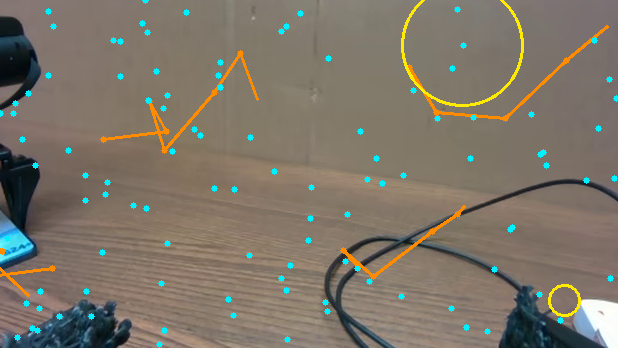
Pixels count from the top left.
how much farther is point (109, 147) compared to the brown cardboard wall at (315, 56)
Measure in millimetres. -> 99
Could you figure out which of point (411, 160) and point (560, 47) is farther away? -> point (411, 160)
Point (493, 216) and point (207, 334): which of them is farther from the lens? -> point (493, 216)
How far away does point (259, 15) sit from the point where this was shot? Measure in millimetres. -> 600
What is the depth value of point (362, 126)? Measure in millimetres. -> 618
